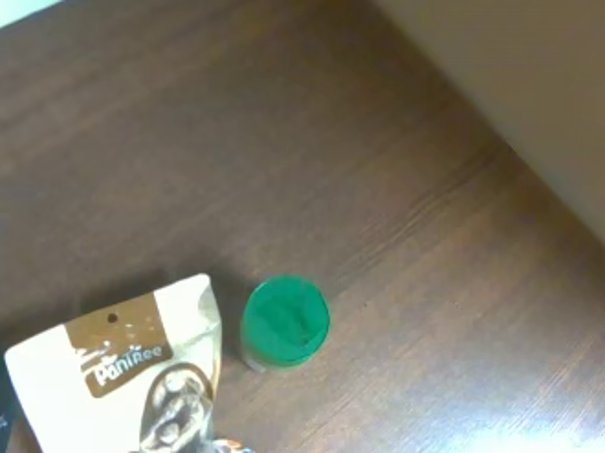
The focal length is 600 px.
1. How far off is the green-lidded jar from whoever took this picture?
approx. 45.3 centimeters
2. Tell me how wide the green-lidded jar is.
approx. 6.5 centimeters
